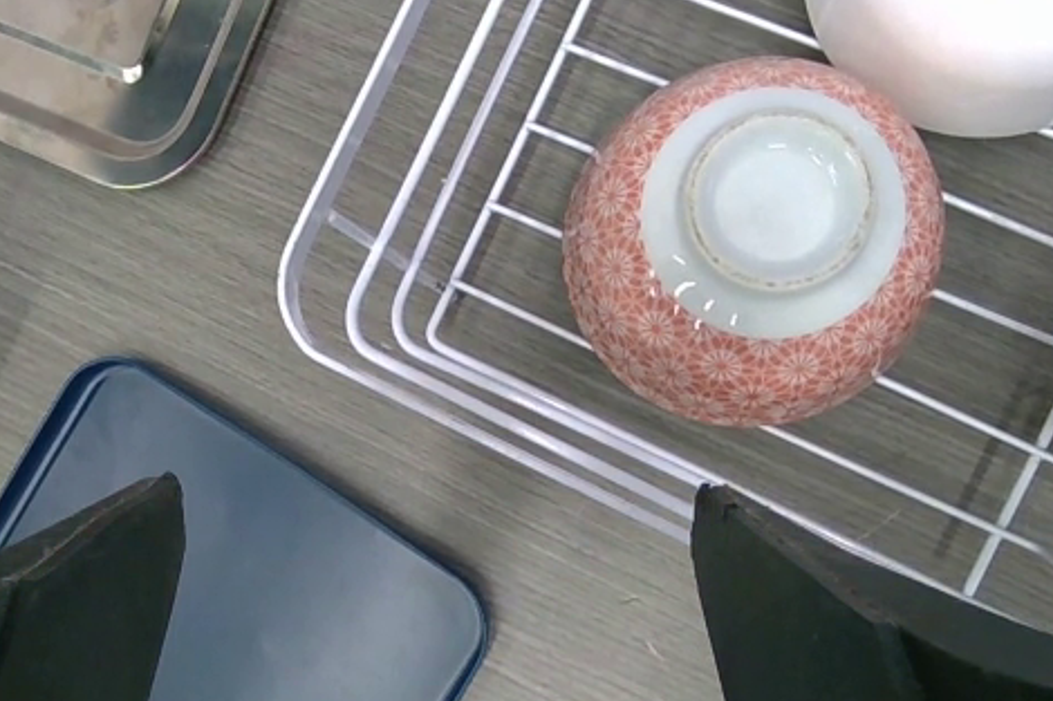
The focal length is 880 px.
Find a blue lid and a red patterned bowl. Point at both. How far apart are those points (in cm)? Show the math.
Blue lid: at (323, 646), depth ≈ 32.1 cm
Red patterned bowl: at (756, 218), depth ≈ 23.1 cm
Difference in the image plane ≈ 18.8 cm
Depth difference = 32.1 - 23.1 = 9.0 cm
Total distance = sqrt(difference in the image plane^2 + depth difference^2) = sqrt(18.8^2 + 9.0^2) = 20.8 cm
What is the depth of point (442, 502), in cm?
31.7
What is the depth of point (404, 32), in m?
0.212
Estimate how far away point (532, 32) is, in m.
0.314
